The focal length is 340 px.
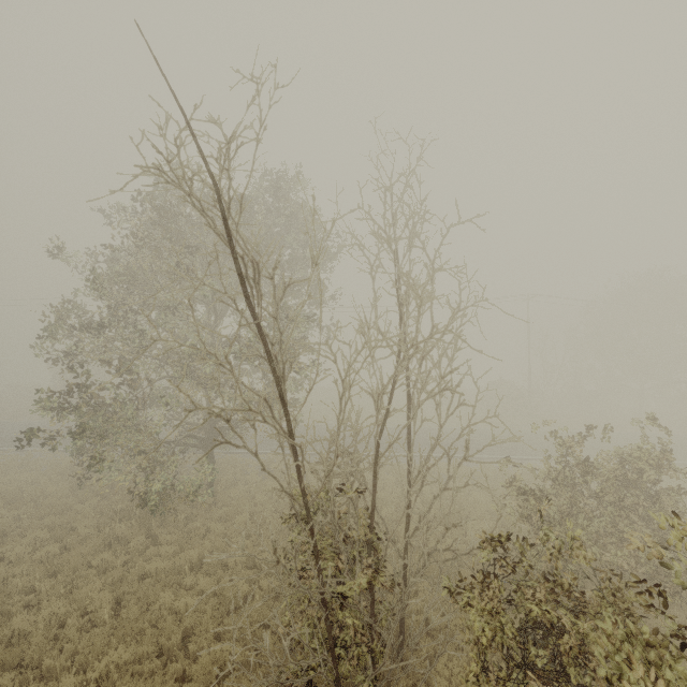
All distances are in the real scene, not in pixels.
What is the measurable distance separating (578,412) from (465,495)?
26.6 metres

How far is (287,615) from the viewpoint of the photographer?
707 centimetres

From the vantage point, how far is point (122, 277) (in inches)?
479

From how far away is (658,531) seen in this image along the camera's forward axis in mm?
9555

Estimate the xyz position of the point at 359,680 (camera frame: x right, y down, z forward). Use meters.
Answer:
(0.26, 5.66, 5.78)

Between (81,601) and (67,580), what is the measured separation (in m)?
1.39

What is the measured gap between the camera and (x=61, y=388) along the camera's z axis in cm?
3250

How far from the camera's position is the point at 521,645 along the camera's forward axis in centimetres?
459

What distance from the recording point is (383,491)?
1616 centimetres

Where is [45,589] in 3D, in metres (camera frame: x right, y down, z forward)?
(-8.14, 6.73, 9.38)

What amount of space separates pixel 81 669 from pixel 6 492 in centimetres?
1107

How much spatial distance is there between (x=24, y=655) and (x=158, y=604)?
256 centimetres

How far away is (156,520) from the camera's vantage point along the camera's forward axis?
12.6 metres

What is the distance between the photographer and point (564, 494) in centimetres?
974

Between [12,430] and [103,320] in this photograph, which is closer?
[103,320]

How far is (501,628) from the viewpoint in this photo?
173 inches

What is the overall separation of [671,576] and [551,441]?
17.0 m

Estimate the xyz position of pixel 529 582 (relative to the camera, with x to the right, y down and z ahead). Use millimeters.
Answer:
(2743, 3517, 5059)

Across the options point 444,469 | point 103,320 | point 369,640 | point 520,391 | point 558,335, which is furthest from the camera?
point 558,335

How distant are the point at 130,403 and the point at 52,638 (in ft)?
21.1

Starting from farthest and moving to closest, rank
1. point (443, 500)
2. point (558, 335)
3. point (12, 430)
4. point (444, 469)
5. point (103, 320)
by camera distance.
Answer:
point (558, 335)
point (12, 430)
point (444, 469)
point (443, 500)
point (103, 320)

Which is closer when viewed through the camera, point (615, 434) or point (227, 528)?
point (227, 528)

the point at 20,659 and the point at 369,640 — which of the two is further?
the point at 20,659
